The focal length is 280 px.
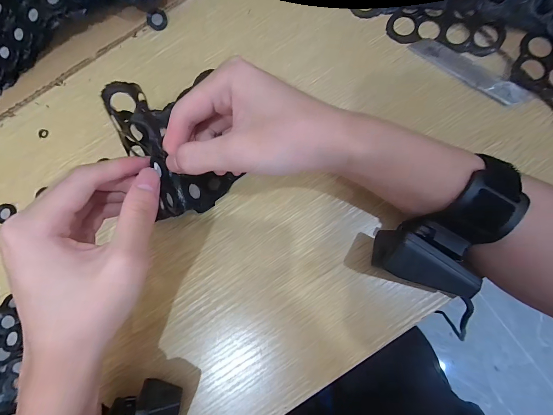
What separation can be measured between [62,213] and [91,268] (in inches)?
1.34

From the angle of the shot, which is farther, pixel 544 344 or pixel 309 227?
pixel 544 344

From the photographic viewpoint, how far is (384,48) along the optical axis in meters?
0.25

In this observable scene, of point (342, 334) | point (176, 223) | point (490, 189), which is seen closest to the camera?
point (490, 189)

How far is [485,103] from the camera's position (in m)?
0.24

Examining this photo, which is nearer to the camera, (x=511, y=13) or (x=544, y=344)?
(x=511, y=13)

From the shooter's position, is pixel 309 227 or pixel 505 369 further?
pixel 505 369

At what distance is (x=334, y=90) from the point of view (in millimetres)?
251

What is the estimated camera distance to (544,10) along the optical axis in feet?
0.74

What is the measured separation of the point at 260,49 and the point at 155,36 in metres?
0.11

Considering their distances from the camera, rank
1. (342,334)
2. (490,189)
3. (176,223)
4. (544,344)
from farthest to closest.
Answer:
1. (544,344)
2. (176,223)
3. (342,334)
4. (490,189)

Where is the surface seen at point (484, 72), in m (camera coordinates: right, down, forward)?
(0.181, -0.118, 0.239)

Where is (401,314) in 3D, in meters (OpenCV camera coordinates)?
(0.099, 0.085, 0.219)

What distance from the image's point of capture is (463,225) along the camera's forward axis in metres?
0.17

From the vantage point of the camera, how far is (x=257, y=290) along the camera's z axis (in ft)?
0.76

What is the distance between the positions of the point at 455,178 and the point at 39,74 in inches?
14.70

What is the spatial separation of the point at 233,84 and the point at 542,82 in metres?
0.26

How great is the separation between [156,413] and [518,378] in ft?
3.61

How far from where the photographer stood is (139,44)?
276mm

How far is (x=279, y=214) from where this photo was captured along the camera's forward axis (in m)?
0.24

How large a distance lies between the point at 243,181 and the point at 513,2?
271mm

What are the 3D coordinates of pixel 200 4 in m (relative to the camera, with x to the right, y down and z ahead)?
(-0.076, -0.204, 0.277)

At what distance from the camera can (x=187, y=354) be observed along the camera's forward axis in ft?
0.74
